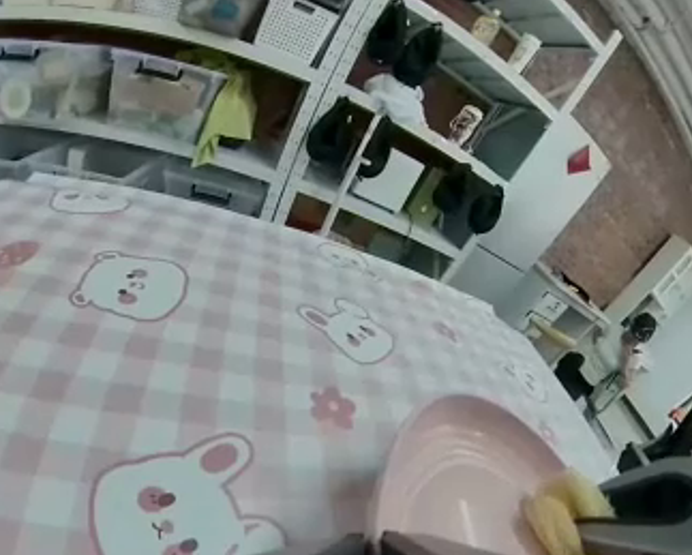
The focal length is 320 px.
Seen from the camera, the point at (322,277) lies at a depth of 350 mm.
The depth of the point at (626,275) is 2806 mm.
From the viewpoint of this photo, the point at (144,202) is 330 mm away.
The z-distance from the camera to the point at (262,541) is 110 mm.
